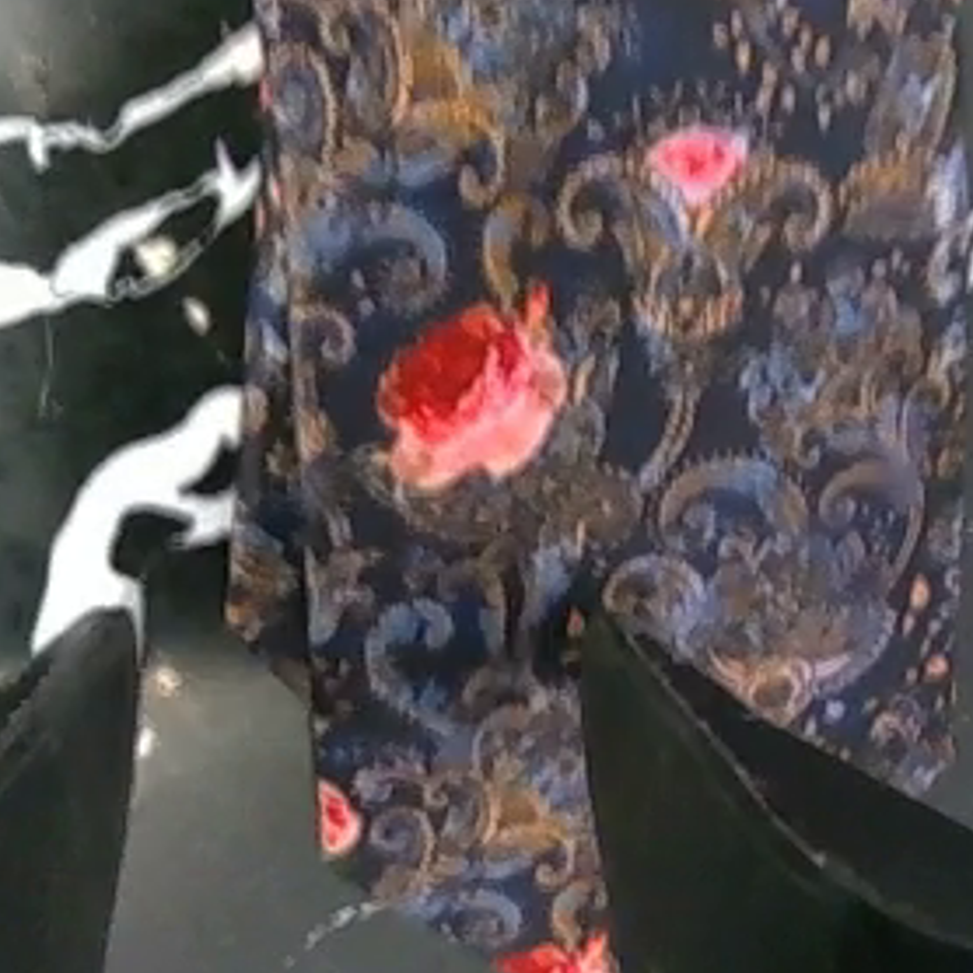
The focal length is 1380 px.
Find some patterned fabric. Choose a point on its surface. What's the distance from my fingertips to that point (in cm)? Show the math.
Where the fingertips would meet: pixel (354, 641), depth: about 14.9 cm
Patterned fabric: pixel (617, 222), depth: about 13.5 cm
Ahead = object depth - fingertip depth = 13.5 - 14.9 = -1.4 cm
Right of the fingertips: about 2.6 cm
Down from the fingertips: about -4.3 cm
Straight-line distance = sqrt(ahead^2 + right^2 + down^2) = sqrt((-1.4)^2 + 2.6^2 + (-4.3)^2) = 5.2 cm
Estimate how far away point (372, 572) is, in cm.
14.3
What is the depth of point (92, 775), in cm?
12.5
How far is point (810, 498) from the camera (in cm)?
15.1
